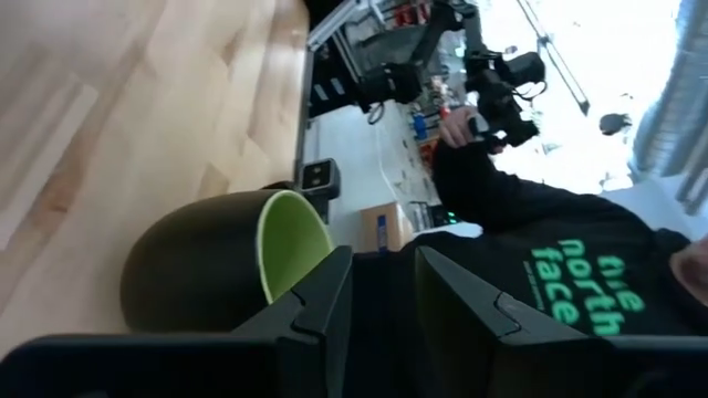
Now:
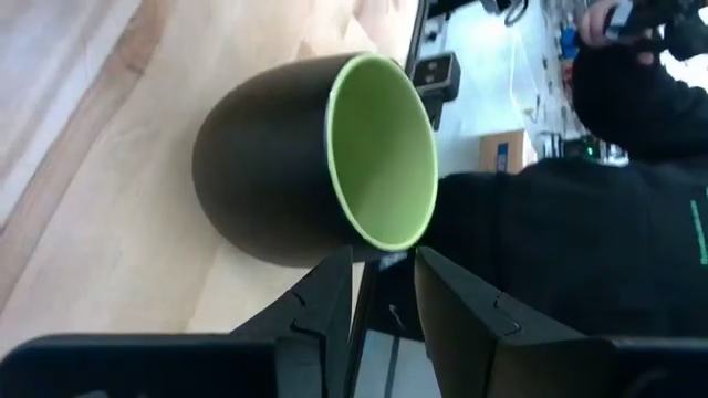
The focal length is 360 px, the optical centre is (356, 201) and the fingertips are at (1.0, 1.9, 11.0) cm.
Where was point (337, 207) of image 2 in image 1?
[264, 302]
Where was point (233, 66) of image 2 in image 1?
[149, 193]
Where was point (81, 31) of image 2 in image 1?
[10, 181]
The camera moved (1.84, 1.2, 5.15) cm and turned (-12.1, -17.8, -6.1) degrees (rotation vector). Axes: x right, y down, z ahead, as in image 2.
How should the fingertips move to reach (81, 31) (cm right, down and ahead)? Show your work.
Same point in image 1: (10, 181)
Lens distortion: small
Without the rotation = (10, 181) rotated by (12.1, 17.8, 6.1) degrees = (178, 89)
Parallax in x = 178 − 81 = 97 px
Pixels from centre = 178 − 356 = -178 px
Depth = (focal length × move right − pixels from centre × move ahead) / parallax = (360 × 1.84 − (-178) × 5.15) / 97 = (662.4 − (-916.7)) / 97 = 1579.1 / 97 = 16.3 cm
Right of the camera ≈ -12.7 cm
Down from the camera ≈ -7.8 cm
From the fingertips = (right, down, depth) − fingertips = (-12.7, -7.8, 16.3) − (1.0, 1.9, 11.0) = (-13.7, -9.7, 5.3) cm
Between the fingers? no
